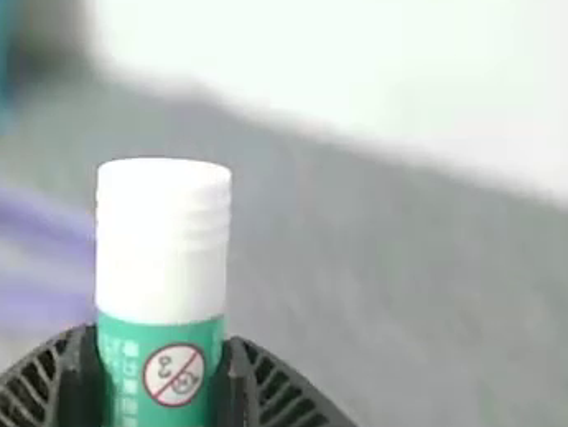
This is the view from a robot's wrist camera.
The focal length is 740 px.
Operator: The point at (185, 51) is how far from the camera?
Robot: It's 56.9 centimetres away.
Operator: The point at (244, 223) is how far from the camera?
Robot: It's 47.7 centimetres away.
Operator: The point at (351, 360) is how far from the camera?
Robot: It's 39.5 centimetres away.
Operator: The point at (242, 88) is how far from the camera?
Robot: It's 56.7 centimetres away.
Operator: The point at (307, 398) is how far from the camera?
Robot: It's 10.9 centimetres away.
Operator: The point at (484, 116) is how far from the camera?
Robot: It's 49.9 centimetres away.
